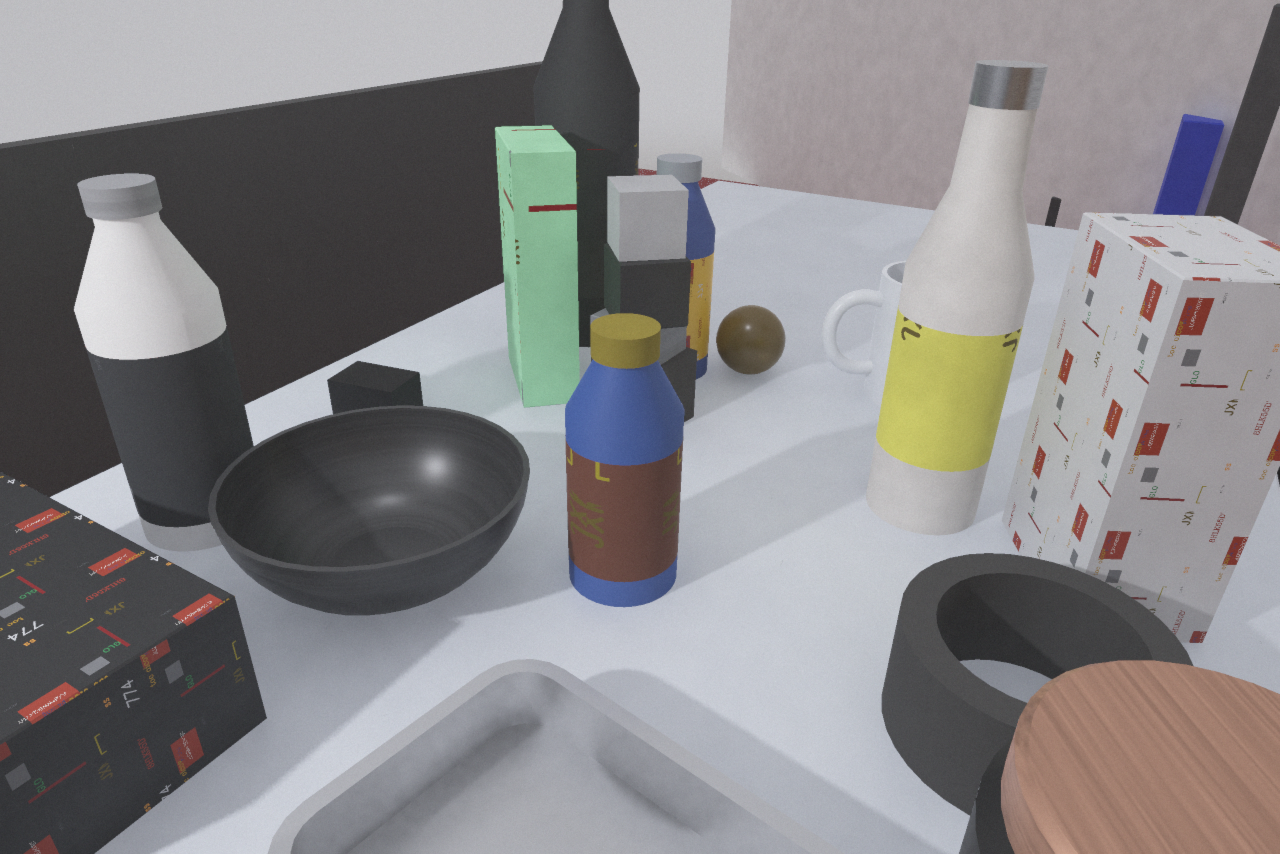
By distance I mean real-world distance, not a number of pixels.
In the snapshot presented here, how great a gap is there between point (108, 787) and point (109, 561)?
0.08m

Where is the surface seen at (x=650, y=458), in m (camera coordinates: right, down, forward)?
(0.005, 0.014, 0.371)

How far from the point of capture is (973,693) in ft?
0.98

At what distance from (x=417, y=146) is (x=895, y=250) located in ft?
1.87

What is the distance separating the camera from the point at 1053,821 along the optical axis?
0.14 m

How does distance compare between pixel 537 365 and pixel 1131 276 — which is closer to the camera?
pixel 1131 276

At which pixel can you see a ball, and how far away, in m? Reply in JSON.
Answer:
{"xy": [750, 339], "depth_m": 0.604}

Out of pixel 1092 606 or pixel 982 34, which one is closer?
pixel 1092 606

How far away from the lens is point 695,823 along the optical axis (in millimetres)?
298

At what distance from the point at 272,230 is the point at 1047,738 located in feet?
2.93

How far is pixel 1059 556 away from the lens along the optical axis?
40.2 cm

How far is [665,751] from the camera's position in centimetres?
29.6

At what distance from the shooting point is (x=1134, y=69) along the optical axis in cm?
256.7

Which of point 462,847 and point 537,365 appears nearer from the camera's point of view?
point 462,847

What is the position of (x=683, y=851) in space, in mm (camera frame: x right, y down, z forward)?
(15, 144, 294)

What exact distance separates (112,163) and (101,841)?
2.039 ft

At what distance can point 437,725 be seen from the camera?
306 mm

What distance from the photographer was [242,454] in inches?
16.54
